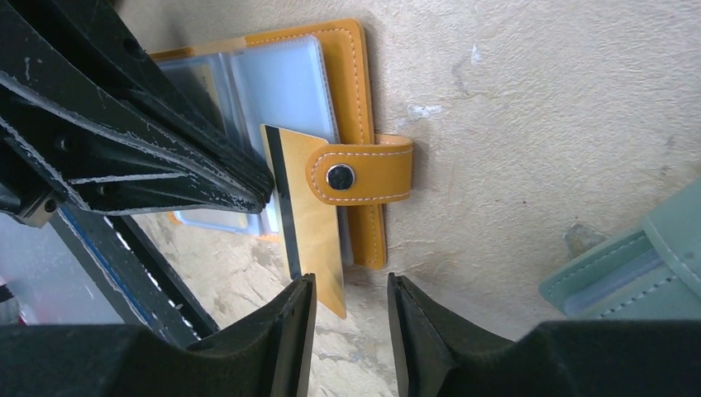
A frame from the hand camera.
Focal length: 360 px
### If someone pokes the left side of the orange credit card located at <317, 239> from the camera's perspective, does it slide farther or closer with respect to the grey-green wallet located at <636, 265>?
Closer.

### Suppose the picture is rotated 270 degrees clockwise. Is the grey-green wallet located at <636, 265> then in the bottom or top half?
Top.

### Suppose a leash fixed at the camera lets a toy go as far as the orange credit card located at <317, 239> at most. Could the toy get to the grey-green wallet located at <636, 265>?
Yes.

